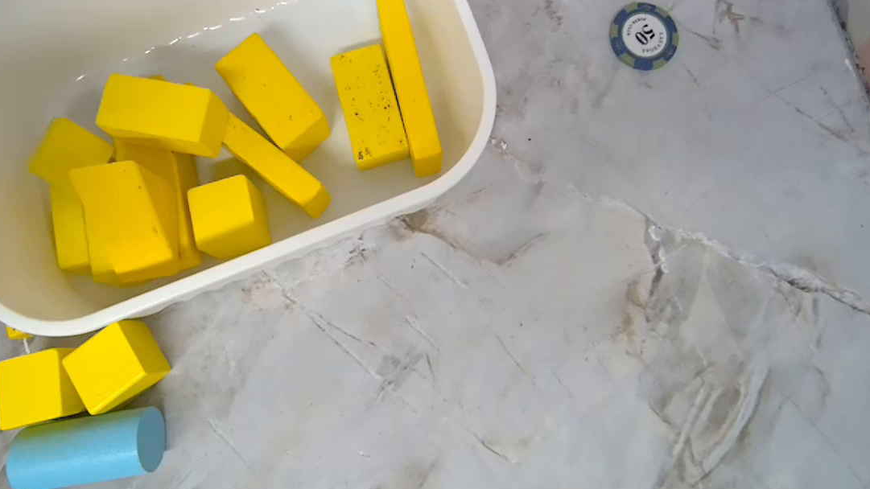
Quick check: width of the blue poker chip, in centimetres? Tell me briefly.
A grasp on the blue poker chip requires a jaw opening of about 4.0cm.
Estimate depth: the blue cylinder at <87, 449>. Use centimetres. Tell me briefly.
The z-distance from the camera to the blue cylinder at <87, 449> is 25.0cm.
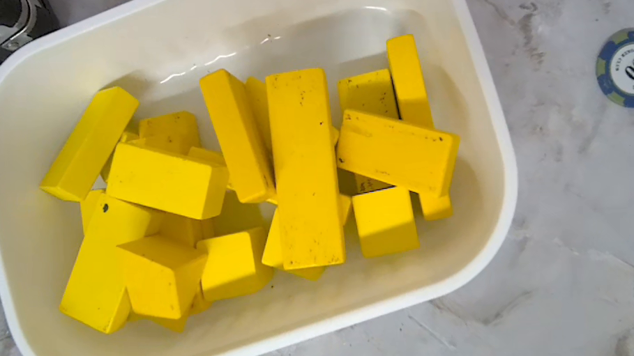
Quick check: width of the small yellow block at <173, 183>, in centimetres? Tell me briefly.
A grasp on the small yellow block at <173, 183> requires a jaw opening of about 2.6cm.
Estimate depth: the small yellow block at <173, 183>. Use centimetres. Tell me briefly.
The z-distance from the camera to the small yellow block at <173, 183> is 22.4cm.
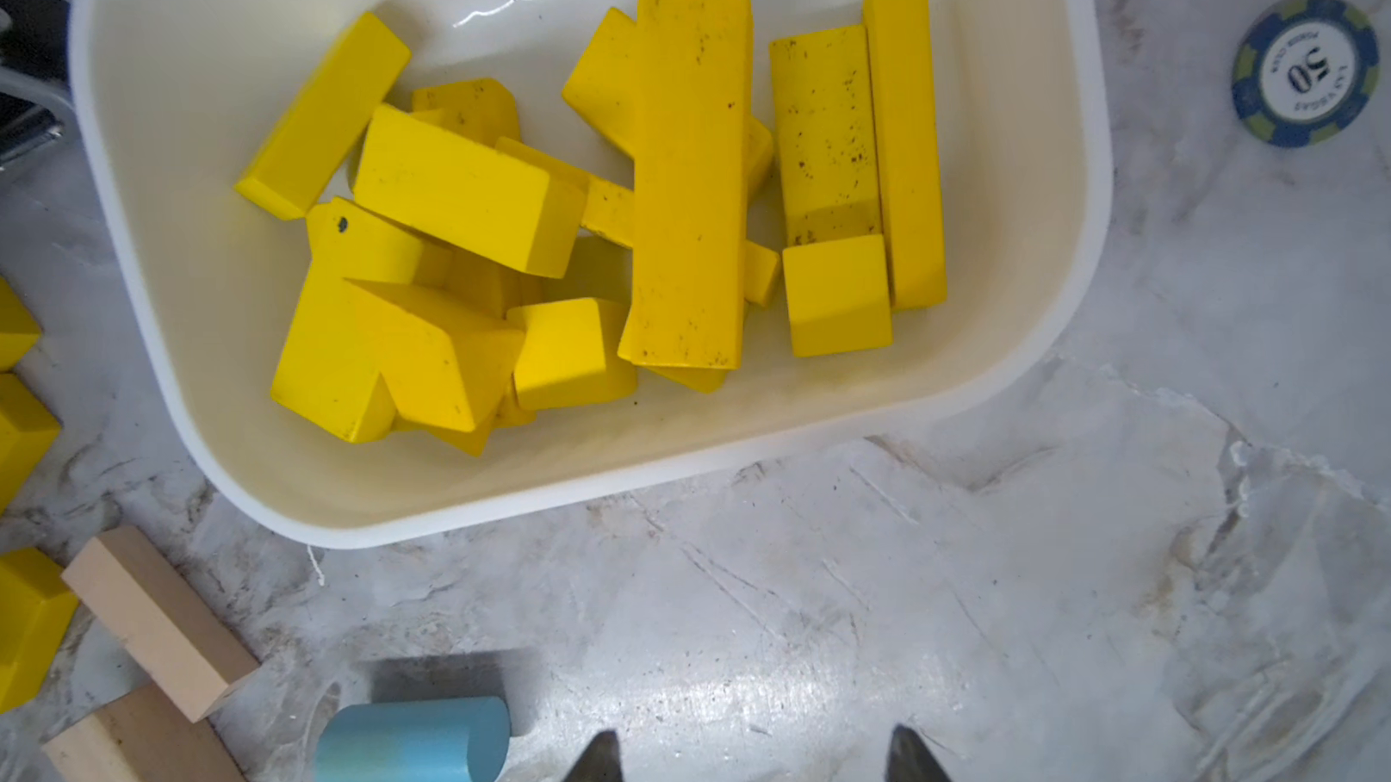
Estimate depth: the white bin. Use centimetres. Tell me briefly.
The z-distance from the camera to the white bin is 16.0cm.
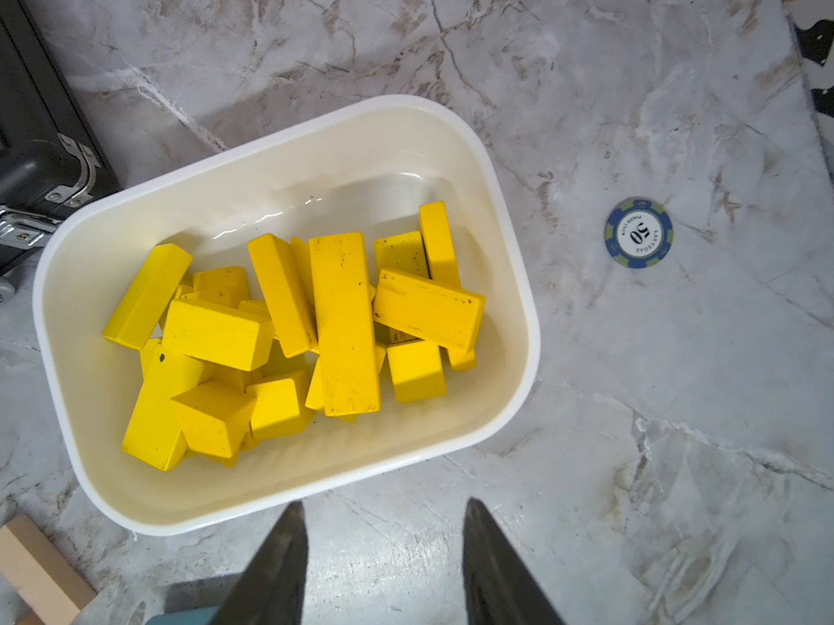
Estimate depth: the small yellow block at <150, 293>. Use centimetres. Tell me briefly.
The z-distance from the camera to the small yellow block at <150, 293> is 22.2cm.
